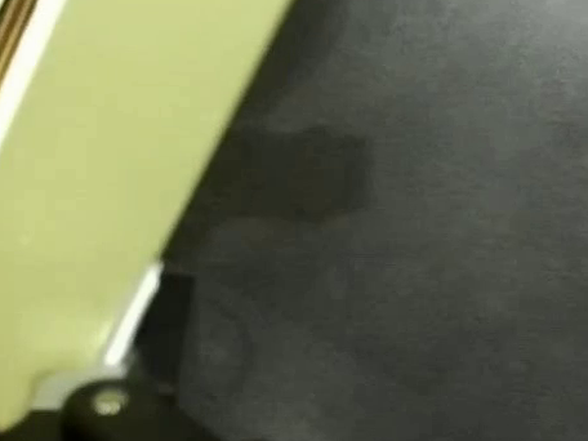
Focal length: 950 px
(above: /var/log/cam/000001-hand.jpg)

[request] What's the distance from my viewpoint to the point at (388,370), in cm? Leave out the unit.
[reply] 40.0
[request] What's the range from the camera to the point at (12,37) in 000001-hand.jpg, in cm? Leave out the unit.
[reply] 21.5
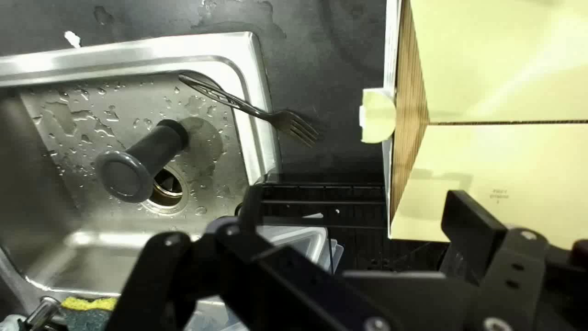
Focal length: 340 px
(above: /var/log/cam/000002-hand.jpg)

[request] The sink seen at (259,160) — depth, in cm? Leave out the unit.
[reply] 37.5
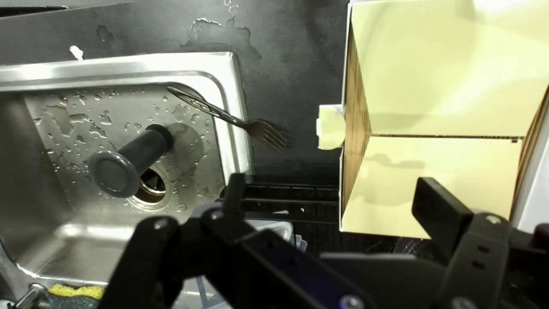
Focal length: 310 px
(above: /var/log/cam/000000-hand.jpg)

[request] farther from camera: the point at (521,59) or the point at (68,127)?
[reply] point at (68,127)
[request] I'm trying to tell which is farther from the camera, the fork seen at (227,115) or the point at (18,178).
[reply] point at (18,178)
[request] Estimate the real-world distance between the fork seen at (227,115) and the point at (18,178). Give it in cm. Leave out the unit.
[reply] 48.0
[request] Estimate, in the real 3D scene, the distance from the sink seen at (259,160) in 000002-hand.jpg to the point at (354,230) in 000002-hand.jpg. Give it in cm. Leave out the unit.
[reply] 12.8
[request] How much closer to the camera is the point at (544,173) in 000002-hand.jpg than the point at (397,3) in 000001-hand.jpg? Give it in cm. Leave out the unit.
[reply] 18.9
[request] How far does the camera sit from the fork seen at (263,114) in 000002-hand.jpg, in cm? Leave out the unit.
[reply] 34.5
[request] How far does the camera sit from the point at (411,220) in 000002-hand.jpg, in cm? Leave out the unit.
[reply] 19.8
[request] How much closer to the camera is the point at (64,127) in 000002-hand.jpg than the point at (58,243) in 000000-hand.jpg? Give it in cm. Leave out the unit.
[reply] 9.2
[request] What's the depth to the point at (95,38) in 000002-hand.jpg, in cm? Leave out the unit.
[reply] 34.8
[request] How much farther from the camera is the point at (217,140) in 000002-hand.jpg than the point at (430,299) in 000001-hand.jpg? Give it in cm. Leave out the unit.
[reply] 13.3
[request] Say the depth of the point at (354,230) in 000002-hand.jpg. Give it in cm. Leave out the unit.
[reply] 35.7
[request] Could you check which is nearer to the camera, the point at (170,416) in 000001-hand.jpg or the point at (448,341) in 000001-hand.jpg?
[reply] point at (170,416) in 000001-hand.jpg
